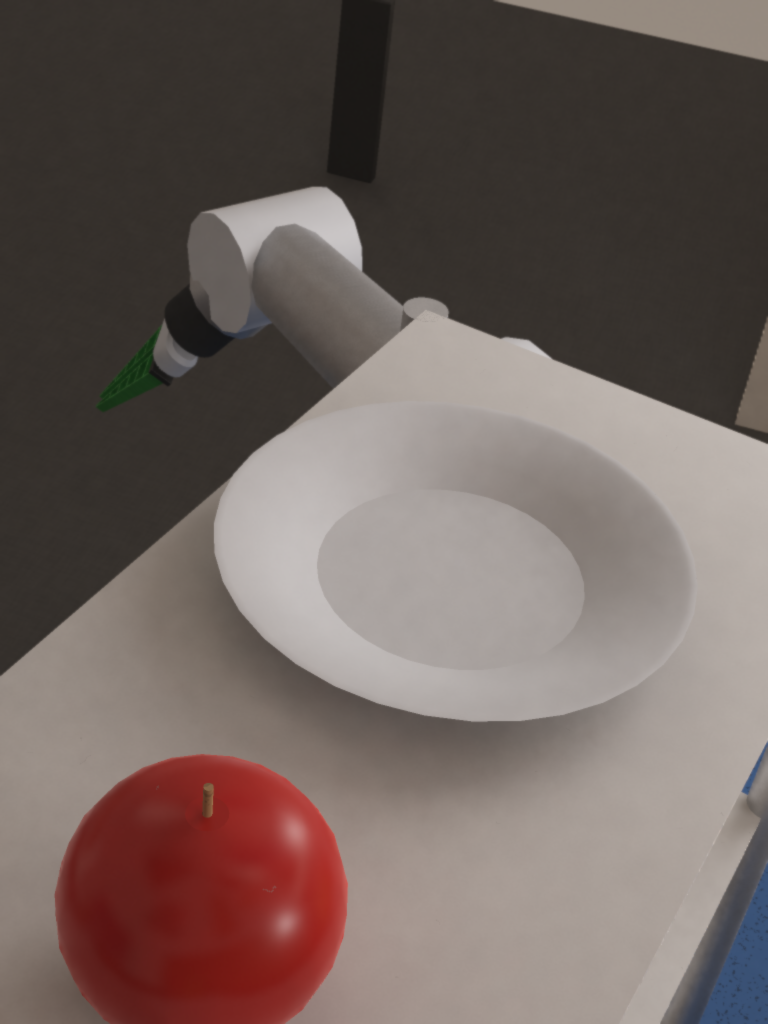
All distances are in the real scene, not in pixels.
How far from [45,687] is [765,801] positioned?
396 millimetres

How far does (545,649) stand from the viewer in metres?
0.531

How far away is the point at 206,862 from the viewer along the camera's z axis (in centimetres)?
36.6

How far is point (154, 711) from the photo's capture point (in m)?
0.494

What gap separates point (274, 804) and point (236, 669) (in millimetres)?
132

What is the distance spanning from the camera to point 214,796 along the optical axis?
38.0cm

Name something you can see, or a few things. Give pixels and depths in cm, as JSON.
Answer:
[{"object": "plate", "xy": [455, 561], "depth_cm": 56.2}]

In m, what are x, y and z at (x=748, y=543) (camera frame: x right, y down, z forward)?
(0.144, 0.012, 0.596)

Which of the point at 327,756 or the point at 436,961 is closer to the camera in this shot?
the point at 436,961

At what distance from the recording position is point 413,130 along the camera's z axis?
4.198 m

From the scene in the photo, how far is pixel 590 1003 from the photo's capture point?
42.7cm

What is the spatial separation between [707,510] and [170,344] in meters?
0.840

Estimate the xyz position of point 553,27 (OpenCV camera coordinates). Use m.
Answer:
(0.550, -1.573, 4.906)

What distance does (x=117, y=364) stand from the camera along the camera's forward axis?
3.170 meters

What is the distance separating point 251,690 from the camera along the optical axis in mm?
506

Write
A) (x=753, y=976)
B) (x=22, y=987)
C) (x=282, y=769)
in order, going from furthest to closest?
1. (x=753, y=976)
2. (x=282, y=769)
3. (x=22, y=987)

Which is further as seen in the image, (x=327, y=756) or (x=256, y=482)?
(x=256, y=482)

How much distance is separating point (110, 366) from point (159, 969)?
2.878 m
